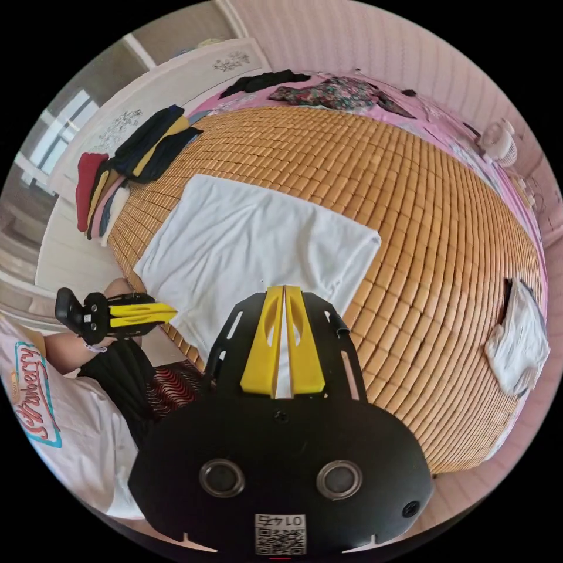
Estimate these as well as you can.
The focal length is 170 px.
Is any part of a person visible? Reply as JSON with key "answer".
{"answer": "yes"}
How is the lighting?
Bright, soft indoor daylight
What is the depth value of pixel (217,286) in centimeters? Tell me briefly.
About 29.5 cm.
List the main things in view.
Woven mat, white cloth, folded clothes, two yellow-tipped grippers, person, small fan, pink curtain
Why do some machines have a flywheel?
A flywheel stores rotational energy and helps keep the machine's speed steady.
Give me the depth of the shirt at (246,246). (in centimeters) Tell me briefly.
Roughly 29.9 cm from the viewpoint.
